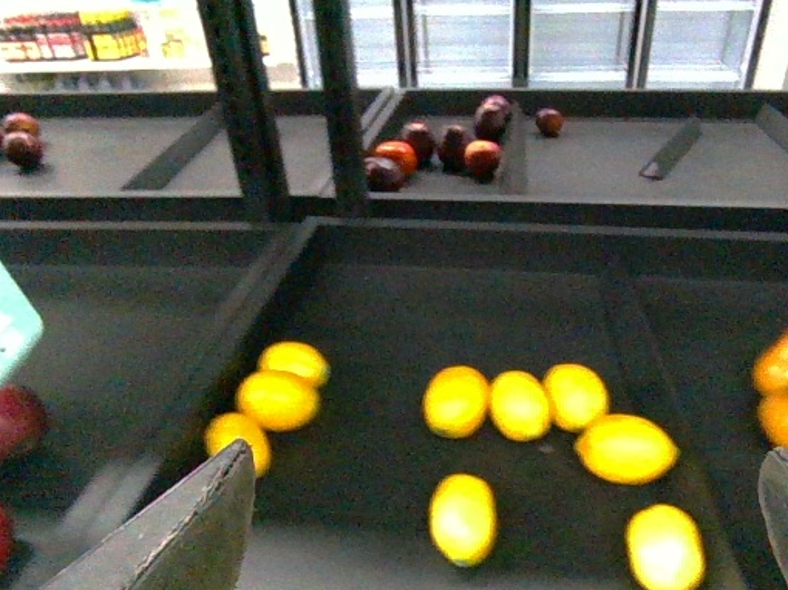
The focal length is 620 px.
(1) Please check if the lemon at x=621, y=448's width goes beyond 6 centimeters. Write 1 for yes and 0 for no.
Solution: 1
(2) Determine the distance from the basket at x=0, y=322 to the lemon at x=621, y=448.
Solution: That's roughly 53.6 centimeters.
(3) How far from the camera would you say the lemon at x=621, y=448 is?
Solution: Maybe 58.8 centimeters.
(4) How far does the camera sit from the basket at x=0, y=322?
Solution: I'd say 46.9 centimeters.
